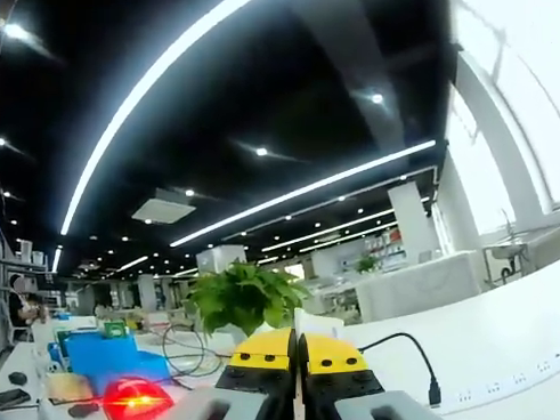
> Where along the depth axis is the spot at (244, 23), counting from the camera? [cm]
163.4 centimetres.
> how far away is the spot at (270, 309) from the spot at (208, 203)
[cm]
394.8 centimetres.
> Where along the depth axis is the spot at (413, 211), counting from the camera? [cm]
438.6 centimetres.
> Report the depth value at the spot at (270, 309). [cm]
62.2 centimetres.
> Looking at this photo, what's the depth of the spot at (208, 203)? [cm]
433.0 centimetres.
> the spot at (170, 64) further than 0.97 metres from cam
Yes.
